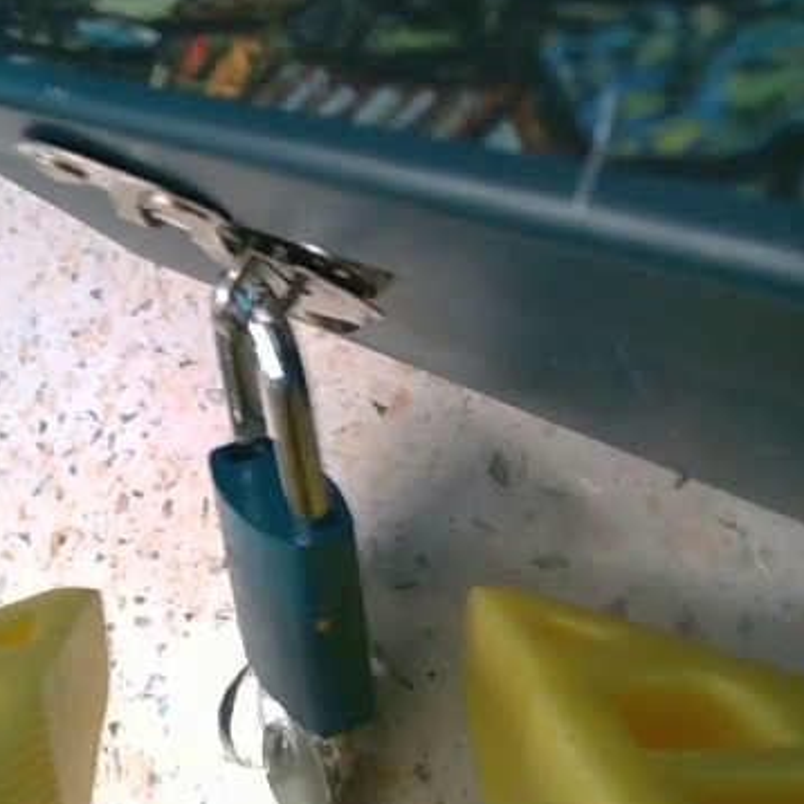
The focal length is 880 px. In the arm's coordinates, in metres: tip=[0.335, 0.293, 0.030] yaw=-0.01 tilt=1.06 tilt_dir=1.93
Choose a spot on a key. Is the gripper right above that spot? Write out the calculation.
Key: at (281, 757)
Where the gripper would land: (285, 634)
Gap right in the picture ≈ -0.014 m
Gap up in the picture ≈ -0.011 m
Picture right, in the arm's axes = (cos(yaw), sin(yaw)) = (cos(-0.01), sin(-0.01)) = (1.000, -0.010)
Picture up, in the arm's axes = (-sin(yaw), cos(yaw)) = (0.010, 1.000)
Move = gap right × picture right + gap up × picture up = -0.014 × (1.000, -0.010) + (-0.011) × (0.010, 1.000) = (-0.014, -0.011) m
Goal = tip + move = (0.335, 0.293) + (-0.014, -0.011) = (0.321, 0.282) m
Length of the move = √((-0.014)² + (-0.011)²) = 0.018 m
Lined up (within 0.02 m)? 0.018 < 0.02, so yes
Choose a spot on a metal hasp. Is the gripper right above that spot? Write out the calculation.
Metal hasp: at (225, 241)
Where the gripper would land: (285, 634)
Gap right in the picture ≈ 0.009 m (as if seen from straight overhead; perspective puts the point's pixel left of the landing spot)
Gap up in the picture ≈ 0.033 m
Picture right, in the arm's axes = (cos(yaw), sin(yaw)) = (cos(-0.01), sin(-0.01)) = (1.000, -0.010)
Picture up, in the arm's axes = (-sin(yaw), cos(yaw)) = (0.010, 1.000)
Move = gap right × picture right + gap up × picture up = 0.009 × (1.000, -0.010) + 0.033 × (0.010, 1.000) = (0.009, 0.033) m
Goal = tip + move = (0.335, 0.293) + (0.009, 0.033) = (0.344, 0.326) m
Length of the move = √(0.009² + 0.033²) = 0.034 m
Lined up (within 0.02 m)? 0.034 ≥ 0.02, so no
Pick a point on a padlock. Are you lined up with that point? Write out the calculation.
Padlock: at (290, 580)
Where the gripper would land: (285, 634)
Gap right in the picture ≈ 0.005 m
Gap up in the picture ≈ 0.004 m
Picture right, in the arm's axes = (cos(yaw), sin(yaw)) = (cos(-0.01), sin(-0.01)) = (1.000, -0.010)
Picture up, in the arm's axes = (-sin(yaw), cos(yaw)) = (0.010, 1.000)
Move = gap right × picture right + gap up × picture up = 0.005 × (1.000, -0.010) + 0.004 × (0.010, 1.000) = (0.005, 0.004) m
Goal = tip + move = (0.335, 0.293) + (0.005, 0.004) = (0.340, 0.297) m
Length of the move = √(0.005² + 0.004²) = 0.006 m
Lined up (within 0.02 m)? 0.006 < 0.02, so yes
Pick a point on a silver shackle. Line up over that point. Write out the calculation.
Silver shackle: at (270, 378)
Where the gripper would land: (285, 634)
Gap right in the picture ≈ 0.011 m
Gap up in the picture ≈ 0.020 m
Picture right, in the arm's axes = (cos(yaw), sin(yaw)) = (cos(-0.01), sin(-0.01)) = (1.000, -0.010)
Picture up, in the arm's axes = (-sin(yaw), cos(yaw)) = (0.010, 1.000)
Move = gap right × picture right + gap up × picture up = 0.011 × (1.000, -0.010) + 0.020 × (0.010, 1.000) = (0.011, 0.020) m
Goal = tip + move = (0.335, 0.293) + (0.011, 0.020) = (0.346, 0.313) m
Length of the move = √(0.011² + 0.020²) = 0.023 m
Lined up already (within 0.02 m)? 0.023 ≥ 0.02, so no
